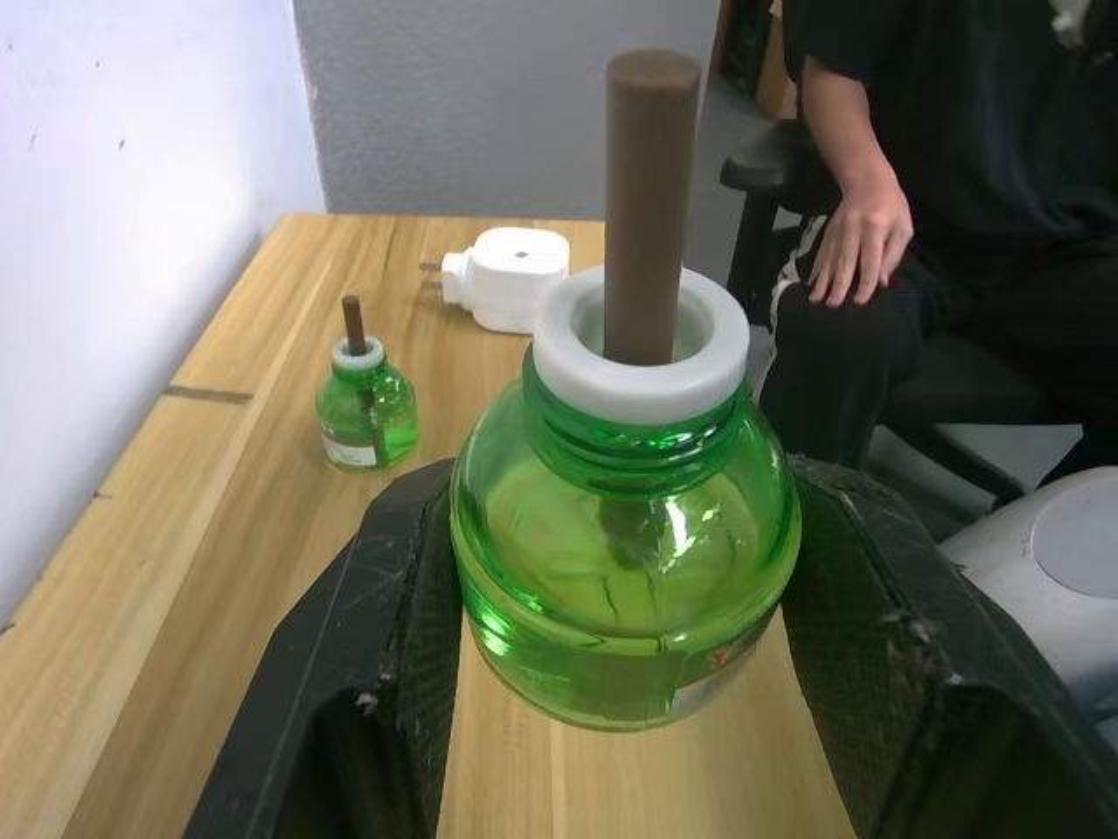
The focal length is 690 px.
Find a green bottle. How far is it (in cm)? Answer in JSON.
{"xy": [626, 507], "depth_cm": 6.9}
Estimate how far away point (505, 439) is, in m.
0.075
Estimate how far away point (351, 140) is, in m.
0.627
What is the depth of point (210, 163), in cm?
42.0
